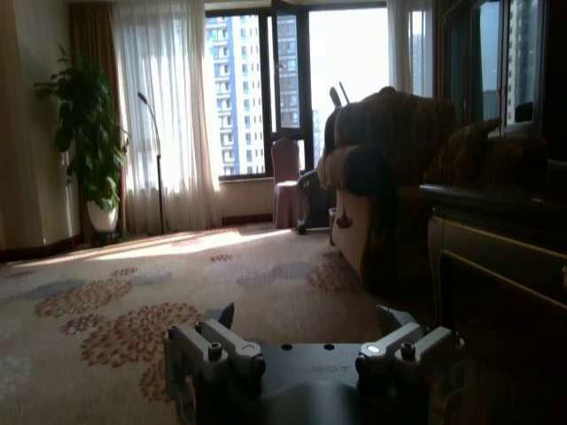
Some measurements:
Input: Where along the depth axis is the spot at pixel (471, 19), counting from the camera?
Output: Its depth is about 133.7 in.
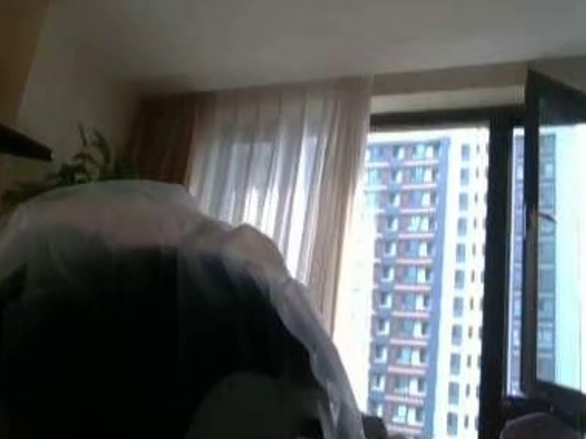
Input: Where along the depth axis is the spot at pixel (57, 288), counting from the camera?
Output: Its depth is about 8.8 in.
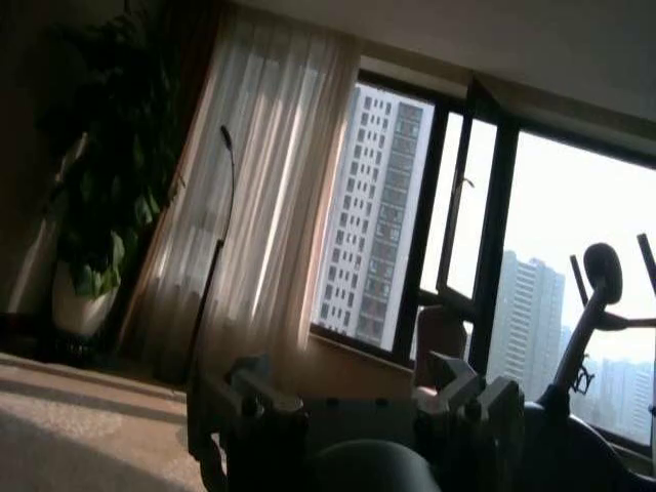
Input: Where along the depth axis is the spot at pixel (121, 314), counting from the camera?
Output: Its depth is about 92.4 in.
